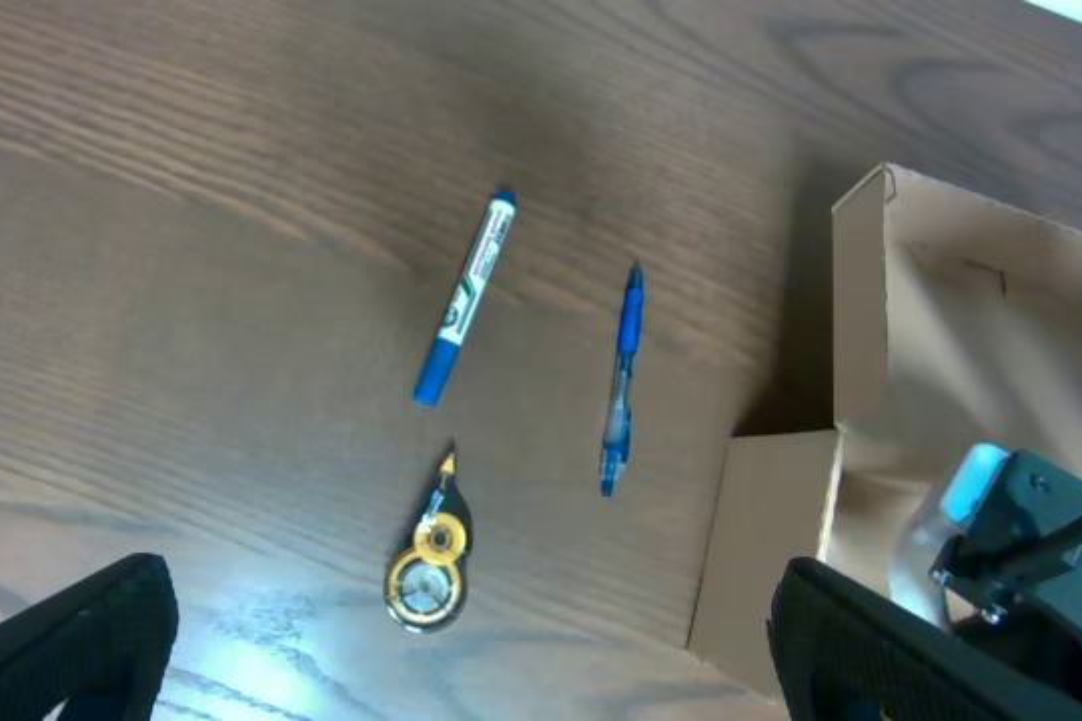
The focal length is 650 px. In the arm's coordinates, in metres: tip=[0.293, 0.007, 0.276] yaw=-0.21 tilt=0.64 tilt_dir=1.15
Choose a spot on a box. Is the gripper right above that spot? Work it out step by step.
Box: at (968, 279)
Going straight down, the gripper lands at: (385, 500)
Gap right in the image: about 0.311 m
Gap up in the image: about 0.125 m
Image right, in the arm's axes = (cos(yaw), sin(yaw)) = (cos(-0.21), sin(-0.21)) = (0.978, -0.208)
Image up, in the arm's axes = (-sin(yaw), cos(yaw)) = (0.208, 0.978)
Move = gap right * image right + gap up * image up = 0.311 * (0.978, -0.208) + 0.125 * (0.208, 0.978) = (0.330, 0.058) m
Goal = tip + move = (0.293, 0.007) + (0.330, 0.058) = (0.623, 0.065) m
Length of the move = sqrt(0.330^2 + 0.058^2) = 0.335 m
Lined up (within 0.02 m)? 0.335 >= 0.02, so no
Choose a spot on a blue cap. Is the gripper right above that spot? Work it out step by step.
Blue cap: at (433, 379)
Going straight down, the gripper lands at: (385, 500)
Gap right in the image: about 0.025 m
Gap up in the image: about 0.070 m
Image right, in the arm's axes = (cos(yaw), sin(yaw)) = (cos(-0.21), sin(-0.21)) = (0.978, -0.208)
Image up, in the arm's axes = (-sin(yaw), cos(yaw)) = (0.208, 0.978)
Move = gap right * image right + gap up * image up = 0.025 * (0.978, -0.208) + 0.070 * (0.208, 0.978) = (0.039, 0.063) m
Goal = tip + move = (0.293, 0.007) + (0.039, 0.063) = (0.332, 0.070) m
Length of the move = sqrt(0.039^2 + 0.063^2) = 0.074 m
Lined up (within 0.02 m)? 0.074 >= 0.02, so no
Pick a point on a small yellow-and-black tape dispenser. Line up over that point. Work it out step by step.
Small yellow-and-black tape dispenser: at (425, 587)
Going straight down, the gripper lands at: (385, 500)
Gap right in the image: about 0.022 m
Gap up in the image: about -0.047 m
Image right, in the arm's axes = (cos(yaw), sin(yaw)) = (cos(-0.21), sin(-0.21)) = (0.978, -0.208)
Image up, in the arm's axes = (-sin(yaw), cos(yaw)) = (0.208, 0.978)
Move = gap right * image right + gap up * image up = 0.022 * (0.978, -0.208) + (-0.047) * (0.208, 0.978) = (0.012, -0.051) m
Goal = tip + move = (0.293, 0.007) + (0.012, -0.051) = (0.305, -0.044) m
Length of the move = sqrt(0.012^2 + (-0.051)^2) = 0.052 m
Lined up already (within 0.02 m)? 0.052 >= 0.02, so no
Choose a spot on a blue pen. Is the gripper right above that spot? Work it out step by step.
Blue pen: at (616, 443)
Going straight down, the gripper lands at: (385, 500)
Gap right in the image: about 0.138 m
Gap up in the image: about 0.034 m
Image right, in the arm's axes = (cos(yaw), sin(yaw)) = (cos(-0.21), sin(-0.21)) = (0.978, -0.208)
Image up, in the arm's axes = (-sin(yaw), cos(yaw)) = (0.208, 0.978)
Move = gap right * image right + gap up * image up = 0.138 * (0.978, -0.208) + 0.034 * (0.208, 0.978) = (0.142, 0.005) m
Goal = tip + move = (0.293, 0.007) + (0.142, 0.005) = (0.435, 0.012) m
Length of the move = sqrt(0.142^2 + 0.005^2) = 0.142 m
Lined up (within 0.02 m)? 0.142 >= 0.02, so no
